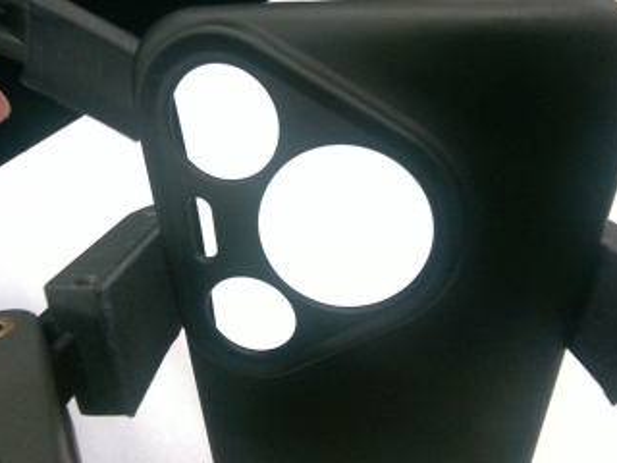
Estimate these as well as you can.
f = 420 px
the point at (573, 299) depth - 6.9 centimetres
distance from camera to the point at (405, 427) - 8.3 centimetres
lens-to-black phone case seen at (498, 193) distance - 6.2 centimetres
